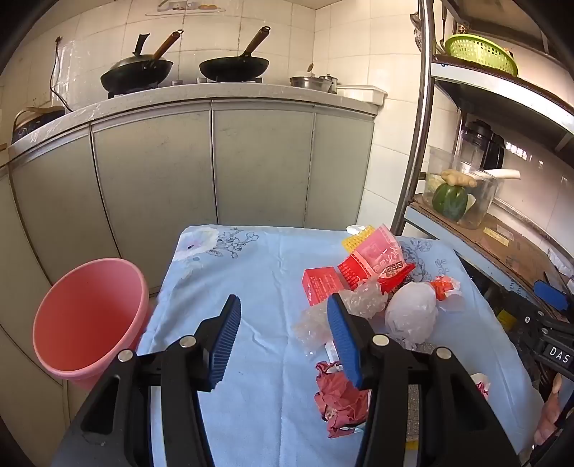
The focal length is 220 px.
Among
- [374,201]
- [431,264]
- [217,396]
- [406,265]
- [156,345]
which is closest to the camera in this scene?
[217,396]

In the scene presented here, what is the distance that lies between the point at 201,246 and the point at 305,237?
175 mm

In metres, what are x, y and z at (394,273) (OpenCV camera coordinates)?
(0.132, 0.036, 0.244)

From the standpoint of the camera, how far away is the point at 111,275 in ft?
0.960

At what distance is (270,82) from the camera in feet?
3.556

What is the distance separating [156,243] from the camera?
70.1cm

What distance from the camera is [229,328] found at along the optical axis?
0.310ft

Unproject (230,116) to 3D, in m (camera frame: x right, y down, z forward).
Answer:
(-0.180, -0.412, 0.614)

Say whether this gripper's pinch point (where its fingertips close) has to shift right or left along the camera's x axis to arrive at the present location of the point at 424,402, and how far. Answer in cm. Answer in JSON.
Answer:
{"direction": "right", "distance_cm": 5.0}

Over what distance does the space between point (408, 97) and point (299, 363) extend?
1.063 metres

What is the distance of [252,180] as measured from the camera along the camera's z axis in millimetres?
782

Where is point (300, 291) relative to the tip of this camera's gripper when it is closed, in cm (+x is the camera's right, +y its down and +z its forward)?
(1.9, 2.8, 16.0)

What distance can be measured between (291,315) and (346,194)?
0.932 m

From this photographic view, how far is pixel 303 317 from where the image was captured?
19.7 cm

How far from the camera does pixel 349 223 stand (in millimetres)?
1213

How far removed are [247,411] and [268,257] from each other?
0.225 meters

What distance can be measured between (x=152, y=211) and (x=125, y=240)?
0.151m

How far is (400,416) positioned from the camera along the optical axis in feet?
0.133

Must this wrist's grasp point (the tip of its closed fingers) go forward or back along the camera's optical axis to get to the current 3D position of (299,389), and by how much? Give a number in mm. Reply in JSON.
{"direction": "forward", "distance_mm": 47}

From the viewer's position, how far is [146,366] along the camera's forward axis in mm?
63

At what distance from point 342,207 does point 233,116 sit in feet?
2.305

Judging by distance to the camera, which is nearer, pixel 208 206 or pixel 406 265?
pixel 406 265

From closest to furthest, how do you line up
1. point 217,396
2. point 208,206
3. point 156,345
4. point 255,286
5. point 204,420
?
point 204,420 < point 217,396 < point 156,345 < point 255,286 < point 208,206

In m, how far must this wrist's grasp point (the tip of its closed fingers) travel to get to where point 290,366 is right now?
0.112

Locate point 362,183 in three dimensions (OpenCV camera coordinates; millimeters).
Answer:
(407, -323, 1094)

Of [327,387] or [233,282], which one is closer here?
[327,387]

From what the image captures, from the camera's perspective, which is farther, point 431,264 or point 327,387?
point 431,264
